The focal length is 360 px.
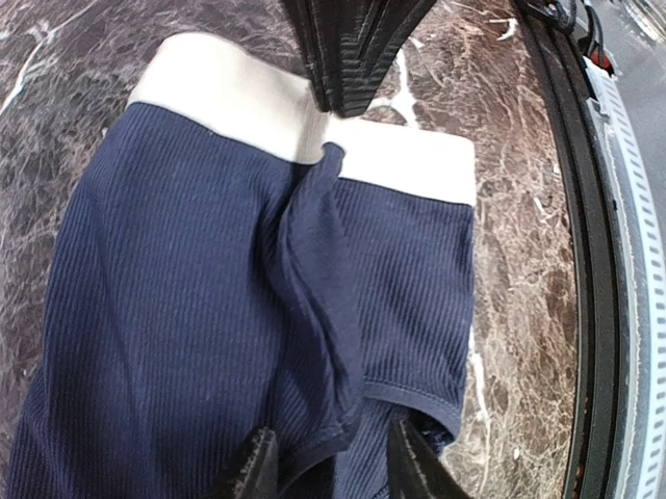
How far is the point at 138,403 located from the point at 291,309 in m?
0.06

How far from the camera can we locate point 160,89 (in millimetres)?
112

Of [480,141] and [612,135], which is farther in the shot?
[612,135]

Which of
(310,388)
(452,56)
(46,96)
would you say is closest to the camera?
(310,388)

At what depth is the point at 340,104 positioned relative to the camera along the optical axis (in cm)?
12.4

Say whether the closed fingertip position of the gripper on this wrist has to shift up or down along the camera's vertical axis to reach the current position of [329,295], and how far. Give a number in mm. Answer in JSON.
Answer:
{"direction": "up", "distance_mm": 39}

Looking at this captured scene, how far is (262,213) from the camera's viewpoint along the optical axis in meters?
0.13

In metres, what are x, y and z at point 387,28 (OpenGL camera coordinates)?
(0.023, 0.080, -0.110)

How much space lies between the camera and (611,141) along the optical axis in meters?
0.21

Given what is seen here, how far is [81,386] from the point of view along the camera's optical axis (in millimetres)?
95

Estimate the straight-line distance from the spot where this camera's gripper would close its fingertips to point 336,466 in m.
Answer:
0.03

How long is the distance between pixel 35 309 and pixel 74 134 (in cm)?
8.2

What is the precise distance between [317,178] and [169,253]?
62 mm

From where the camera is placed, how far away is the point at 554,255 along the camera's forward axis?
169mm

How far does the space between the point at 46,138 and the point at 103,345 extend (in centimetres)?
10.8

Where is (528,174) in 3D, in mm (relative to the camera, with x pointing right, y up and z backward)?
(118, 45, -180)

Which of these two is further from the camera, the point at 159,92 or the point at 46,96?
the point at 46,96

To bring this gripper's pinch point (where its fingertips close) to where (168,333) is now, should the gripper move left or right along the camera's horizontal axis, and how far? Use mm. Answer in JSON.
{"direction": "left", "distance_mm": 56}

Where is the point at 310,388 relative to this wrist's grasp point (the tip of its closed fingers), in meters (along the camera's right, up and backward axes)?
(-0.007, 0.011, -0.013)

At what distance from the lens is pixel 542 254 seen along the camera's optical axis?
16.7 centimetres

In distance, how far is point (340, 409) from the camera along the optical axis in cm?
9.7

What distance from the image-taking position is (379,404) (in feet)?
0.40

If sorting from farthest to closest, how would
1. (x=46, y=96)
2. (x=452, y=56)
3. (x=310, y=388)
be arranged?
(x=452, y=56) → (x=46, y=96) → (x=310, y=388)

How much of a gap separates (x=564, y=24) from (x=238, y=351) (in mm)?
393

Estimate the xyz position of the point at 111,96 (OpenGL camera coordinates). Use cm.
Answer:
(-10.4, 7.6, -14.2)

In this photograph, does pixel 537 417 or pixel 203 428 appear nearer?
pixel 203 428

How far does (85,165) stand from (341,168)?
114 millimetres
